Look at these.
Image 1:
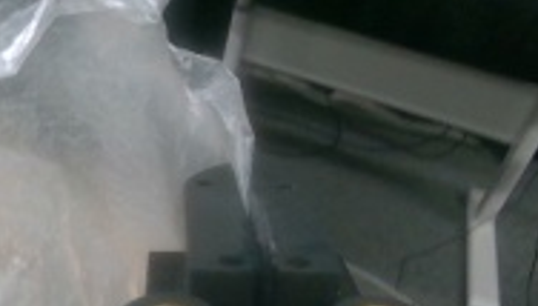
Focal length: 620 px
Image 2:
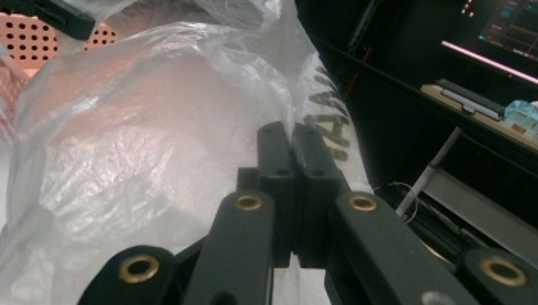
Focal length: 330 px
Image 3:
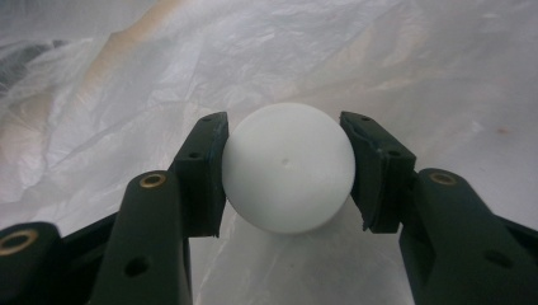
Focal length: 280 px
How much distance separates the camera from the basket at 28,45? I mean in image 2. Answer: approximately 0.47m
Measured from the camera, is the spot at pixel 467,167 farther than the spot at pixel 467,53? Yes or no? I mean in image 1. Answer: yes
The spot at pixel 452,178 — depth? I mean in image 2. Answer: approximately 1.55m
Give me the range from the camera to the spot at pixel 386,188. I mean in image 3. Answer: approximately 0.08m
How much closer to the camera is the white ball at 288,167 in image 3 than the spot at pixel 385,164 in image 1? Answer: 1.72m
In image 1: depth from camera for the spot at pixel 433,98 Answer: approximately 1.59m
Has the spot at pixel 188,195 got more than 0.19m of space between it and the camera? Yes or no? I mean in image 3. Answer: no
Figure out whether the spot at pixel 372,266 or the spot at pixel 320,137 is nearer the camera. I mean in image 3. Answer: the spot at pixel 320,137
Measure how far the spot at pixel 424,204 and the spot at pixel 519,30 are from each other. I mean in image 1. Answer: approximately 0.48m
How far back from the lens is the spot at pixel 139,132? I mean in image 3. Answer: approximately 0.21m
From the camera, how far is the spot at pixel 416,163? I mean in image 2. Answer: approximately 1.67m
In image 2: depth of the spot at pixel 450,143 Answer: approximately 1.50m
